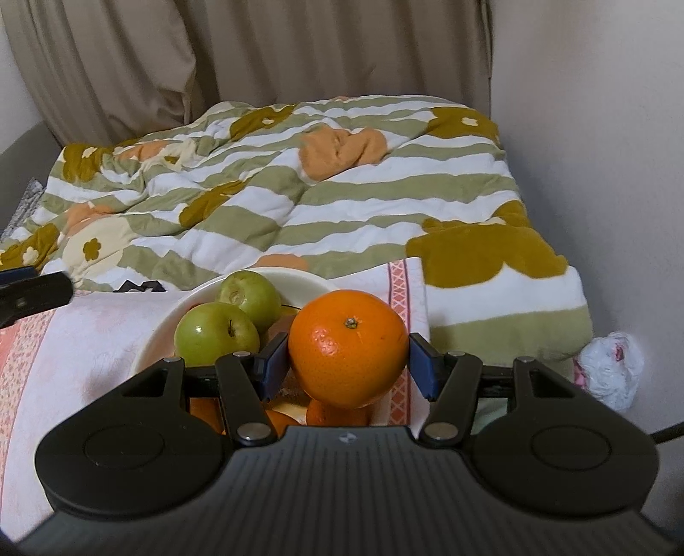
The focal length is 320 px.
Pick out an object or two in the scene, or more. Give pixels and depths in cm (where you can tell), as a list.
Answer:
- crumpled white plastic bag (611, 368)
- bowl (167, 325): 23.5 cm

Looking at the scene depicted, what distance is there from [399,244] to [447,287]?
4.51 inches

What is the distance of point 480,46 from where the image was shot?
2.762 feet

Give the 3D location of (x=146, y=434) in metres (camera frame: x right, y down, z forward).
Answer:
(-0.041, 0.034, 0.049)

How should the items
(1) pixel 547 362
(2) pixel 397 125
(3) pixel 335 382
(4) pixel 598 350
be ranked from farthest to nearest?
(2) pixel 397 125, (4) pixel 598 350, (1) pixel 547 362, (3) pixel 335 382

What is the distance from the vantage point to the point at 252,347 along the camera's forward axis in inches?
7.02

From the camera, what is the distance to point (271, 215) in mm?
630

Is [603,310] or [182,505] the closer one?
[182,505]

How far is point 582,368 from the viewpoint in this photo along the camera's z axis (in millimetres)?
433

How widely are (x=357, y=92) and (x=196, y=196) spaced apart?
78.2 centimetres

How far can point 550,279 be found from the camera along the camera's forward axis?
33.4 cm

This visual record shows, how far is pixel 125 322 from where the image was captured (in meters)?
0.280

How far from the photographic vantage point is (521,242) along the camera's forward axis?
1.226 feet

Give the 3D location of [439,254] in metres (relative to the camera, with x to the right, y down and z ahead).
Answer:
(0.125, -0.015, 0.416)

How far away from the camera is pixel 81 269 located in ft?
2.102

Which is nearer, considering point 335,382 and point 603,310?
point 335,382

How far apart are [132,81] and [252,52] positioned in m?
0.536

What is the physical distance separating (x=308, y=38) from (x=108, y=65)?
2.883 feet
